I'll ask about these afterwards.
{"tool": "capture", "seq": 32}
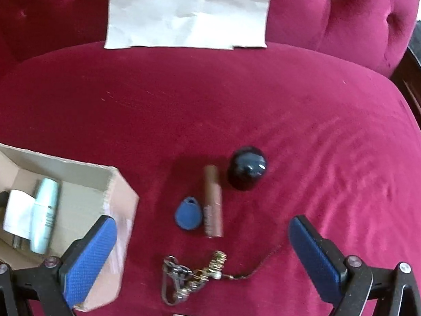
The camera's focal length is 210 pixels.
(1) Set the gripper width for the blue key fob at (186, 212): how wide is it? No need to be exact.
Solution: 30 millimetres
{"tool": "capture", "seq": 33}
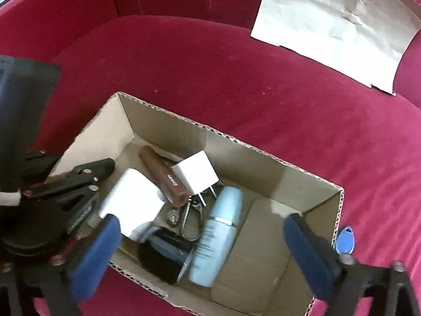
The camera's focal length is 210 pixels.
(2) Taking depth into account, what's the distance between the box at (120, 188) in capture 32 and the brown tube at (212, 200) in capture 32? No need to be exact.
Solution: 88 millimetres
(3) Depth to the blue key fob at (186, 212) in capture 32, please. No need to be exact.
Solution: 208 millimetres
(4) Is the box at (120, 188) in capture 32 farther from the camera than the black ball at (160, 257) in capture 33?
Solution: yep
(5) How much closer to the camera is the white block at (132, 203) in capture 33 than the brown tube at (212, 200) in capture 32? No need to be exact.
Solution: 39 millimetres
